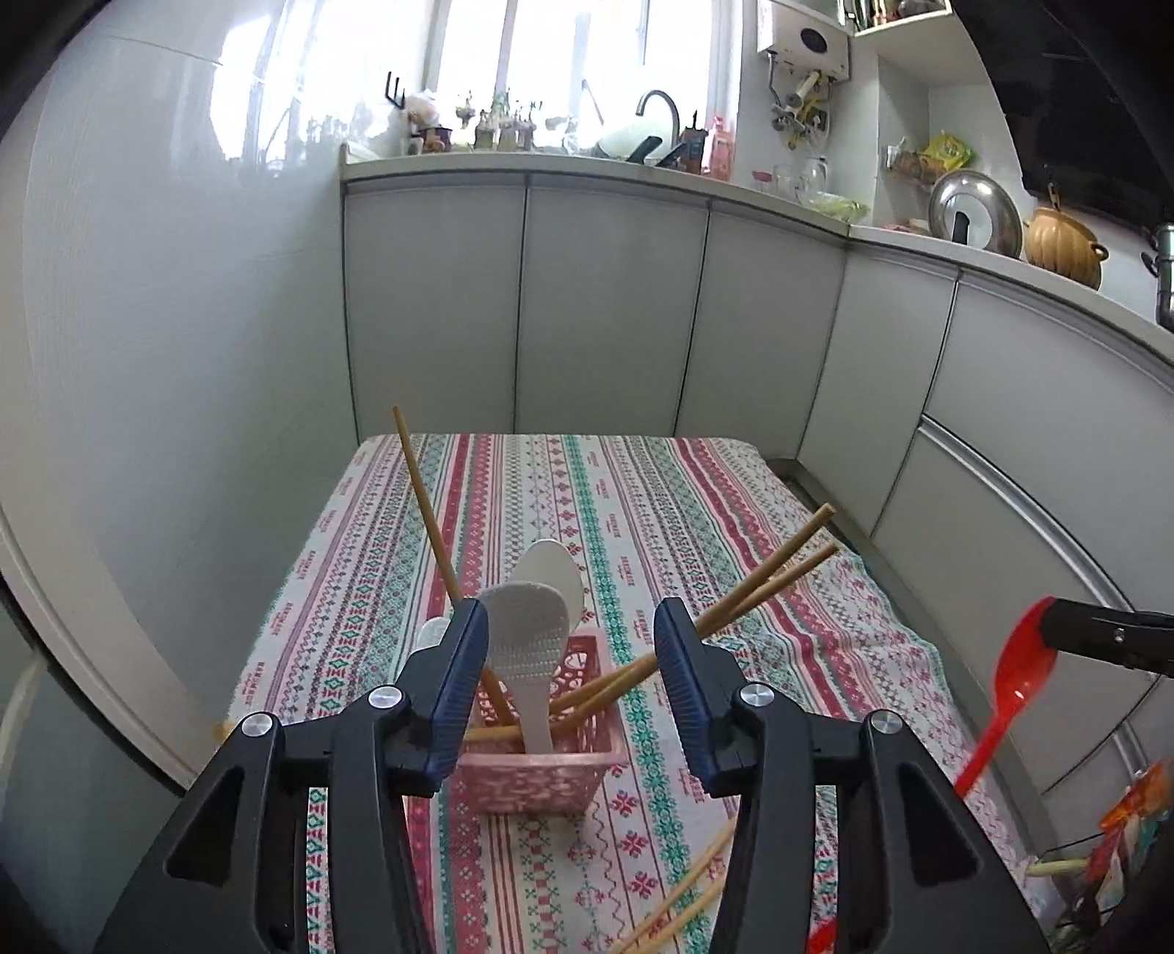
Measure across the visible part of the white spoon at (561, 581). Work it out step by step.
Real size: about 3.6 cm
Opposite edges: (524, 552), (584, 599)
Size in the image = sqrt((584 - 524)^2 + (599 - 552)^2) = 76 px
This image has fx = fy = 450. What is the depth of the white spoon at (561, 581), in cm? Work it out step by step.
Distance from the camera = focal length * real size / size in the image = 450 * 3.6 / 76 = 21.3 cm
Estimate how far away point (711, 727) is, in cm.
7.0
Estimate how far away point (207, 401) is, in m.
0.430
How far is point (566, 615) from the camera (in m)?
0.195
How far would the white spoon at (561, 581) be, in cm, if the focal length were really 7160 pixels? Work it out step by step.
Distance from the camera = focal length * real size / size in the image = 7160 * 3.6 / 76 = 339.2 cm
